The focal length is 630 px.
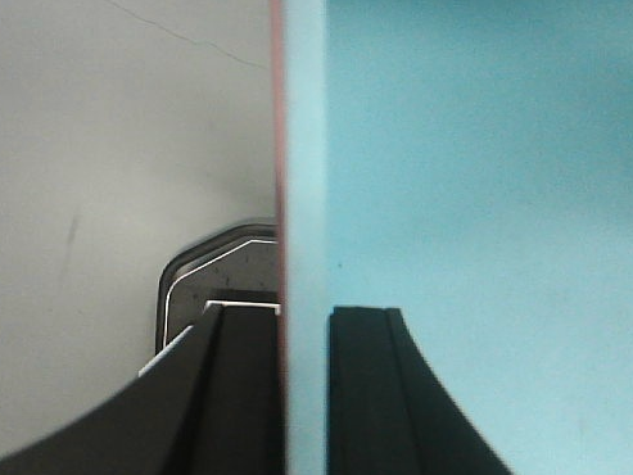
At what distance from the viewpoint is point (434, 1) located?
17.9 cm

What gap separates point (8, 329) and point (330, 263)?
36.48 inches

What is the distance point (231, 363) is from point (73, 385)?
3.240 feet

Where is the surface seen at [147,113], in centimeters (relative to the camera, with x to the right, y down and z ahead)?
(-26.8, -19.7, 99.4)

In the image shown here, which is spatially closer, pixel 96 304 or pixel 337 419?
pixel 337 419

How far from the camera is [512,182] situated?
0.605ft

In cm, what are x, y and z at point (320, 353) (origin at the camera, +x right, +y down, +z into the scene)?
(0.1, 1.7, 9.4)

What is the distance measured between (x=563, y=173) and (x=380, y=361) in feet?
0.377

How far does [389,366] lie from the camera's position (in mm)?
96

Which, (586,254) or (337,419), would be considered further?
(586,254)

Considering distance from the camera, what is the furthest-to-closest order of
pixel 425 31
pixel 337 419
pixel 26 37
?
1. pixel 26 37
2. pixel 425 31
3. pixel 337 419

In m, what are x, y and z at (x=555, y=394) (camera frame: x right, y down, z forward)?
(0.070, 0.046, 0.192)

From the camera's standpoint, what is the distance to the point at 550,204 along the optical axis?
0.187 m

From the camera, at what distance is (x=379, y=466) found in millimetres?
76

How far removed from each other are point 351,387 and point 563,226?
0.394ft

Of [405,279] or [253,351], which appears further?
[405,279]

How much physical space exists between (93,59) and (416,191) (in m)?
0.896

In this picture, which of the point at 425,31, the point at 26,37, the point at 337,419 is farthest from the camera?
the point at 26,37

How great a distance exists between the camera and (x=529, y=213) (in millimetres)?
186

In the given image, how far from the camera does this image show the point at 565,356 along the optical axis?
0.630 feet

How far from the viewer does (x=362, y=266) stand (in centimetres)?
18.7

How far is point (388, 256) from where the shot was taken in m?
0.186
